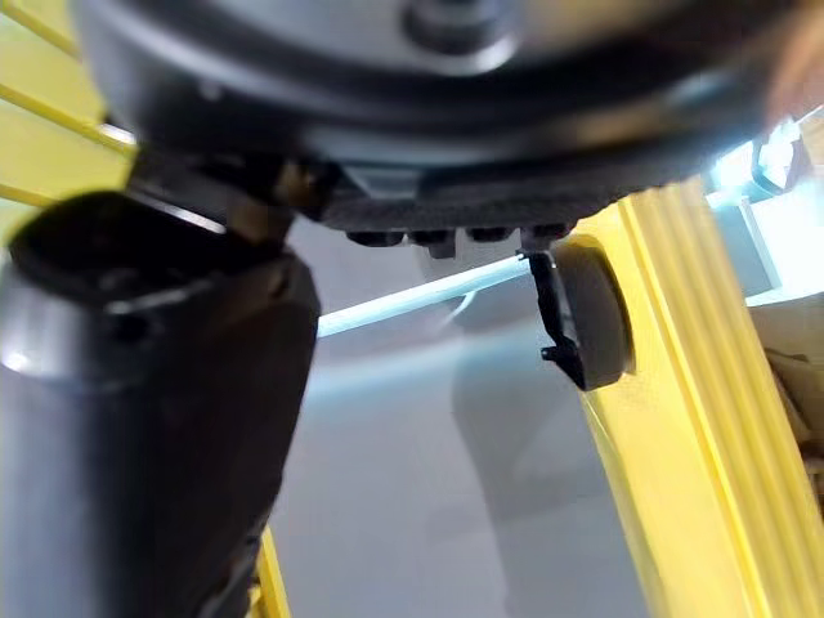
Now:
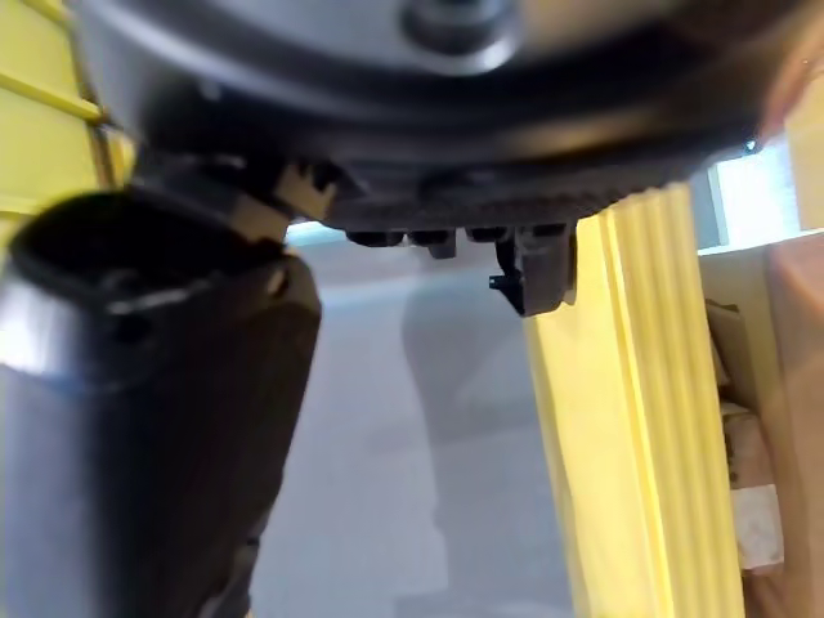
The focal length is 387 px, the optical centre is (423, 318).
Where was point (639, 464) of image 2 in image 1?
[732, 540]
